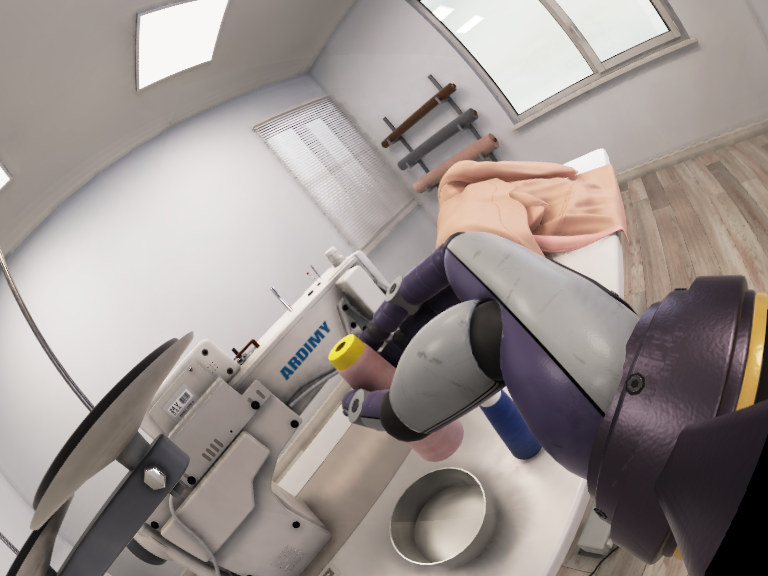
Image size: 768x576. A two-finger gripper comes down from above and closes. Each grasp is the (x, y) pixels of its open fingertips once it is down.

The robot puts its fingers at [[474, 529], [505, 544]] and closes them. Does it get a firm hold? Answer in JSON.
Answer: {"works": true}

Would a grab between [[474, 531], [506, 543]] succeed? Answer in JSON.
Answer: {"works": true}

